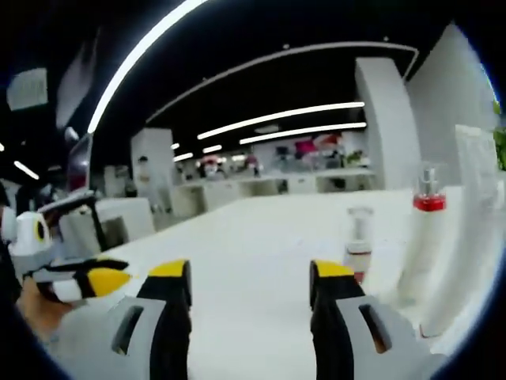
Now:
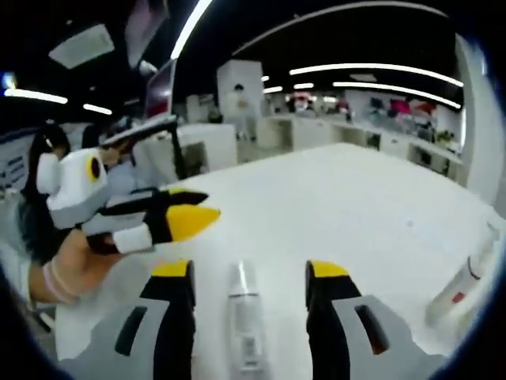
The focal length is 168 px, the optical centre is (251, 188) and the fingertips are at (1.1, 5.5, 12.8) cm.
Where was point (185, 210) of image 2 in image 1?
[103, 272]
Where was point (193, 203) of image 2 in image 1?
[114, 268]
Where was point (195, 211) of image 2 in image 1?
[111, 273]
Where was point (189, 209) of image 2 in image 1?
[107, 271]
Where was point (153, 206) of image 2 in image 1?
[81, 267]
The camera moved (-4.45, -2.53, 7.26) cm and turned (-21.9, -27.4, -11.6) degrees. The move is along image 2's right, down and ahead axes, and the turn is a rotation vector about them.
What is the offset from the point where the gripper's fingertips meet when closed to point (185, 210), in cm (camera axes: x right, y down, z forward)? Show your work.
Same point in image 1: (103, 272)
Lens distortion: too large to triangulate
Depth ≈ 13.3 cm
Right of the camera ≈ -5.6 cm
Down from the camera ≈ 1.9 cm
Offset = (right, down, depth) − fingertips = (-5.6, 1.9, 13.3) − (1.1, 5.5, 12.8) = (-6.7, -3.6, 0.5) cm
Is that point where the fingertips would close? no
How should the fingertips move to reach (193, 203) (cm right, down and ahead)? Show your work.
Same point in image 1: (114, 268)
Lens distortion: too large to triangulate
Depth ≈ 20.3 cm
Right of the camera ≈ -7.4 cm
Down from the camera ≈ 1.9 cm
Offset = (right, down, depth) − fingertips = (-7.4, 1.9, 20.3) − (1.1, 5.5, 12.8) = (-8.5, -3.6, 7.5) cm
Is that point where the fingertips would close? no
